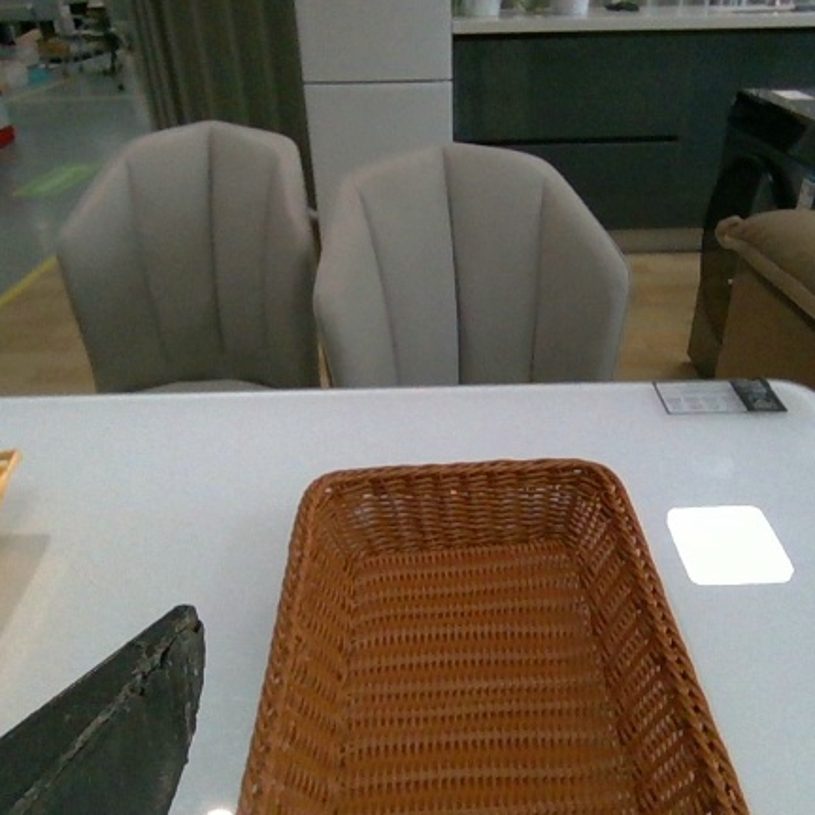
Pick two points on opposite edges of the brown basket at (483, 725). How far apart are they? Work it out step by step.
Actual span ≈ 24.4 cm
Opposite edges: (265, 682), (697, 682)
Span in pixels = 697 − 265 = 432 px
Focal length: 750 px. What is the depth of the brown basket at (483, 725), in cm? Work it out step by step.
Depth = focal length × actual span / span in pixels = 750 × 24.4 / 432 = 42.4 cm
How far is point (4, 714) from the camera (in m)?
0.495
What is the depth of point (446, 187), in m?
1.089
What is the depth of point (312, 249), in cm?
125.3
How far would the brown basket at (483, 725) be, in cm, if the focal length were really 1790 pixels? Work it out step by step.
Depth = focal length × actual span / span in pixels = 1790 × 24.4 / 432 = 101.1 cm
